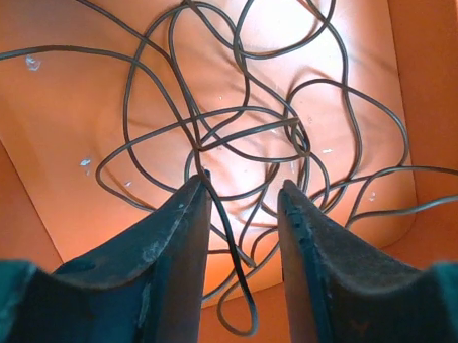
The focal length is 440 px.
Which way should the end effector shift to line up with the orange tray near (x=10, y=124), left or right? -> left
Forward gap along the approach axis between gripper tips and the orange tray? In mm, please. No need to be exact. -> 40 millimetres
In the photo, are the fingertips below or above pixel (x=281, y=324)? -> above
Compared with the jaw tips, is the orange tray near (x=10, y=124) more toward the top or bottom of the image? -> top
